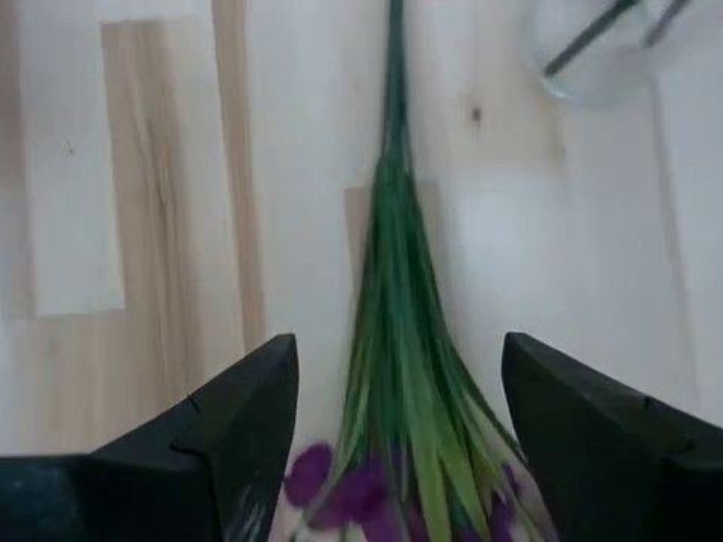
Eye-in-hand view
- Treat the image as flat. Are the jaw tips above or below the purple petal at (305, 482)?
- Above.
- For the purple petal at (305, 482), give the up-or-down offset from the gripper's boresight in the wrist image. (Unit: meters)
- Down: 0.088 m.
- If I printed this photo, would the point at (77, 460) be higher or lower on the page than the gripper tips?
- Lower.
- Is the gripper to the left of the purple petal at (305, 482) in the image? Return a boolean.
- False
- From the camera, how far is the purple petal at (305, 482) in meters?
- 0.191 m.
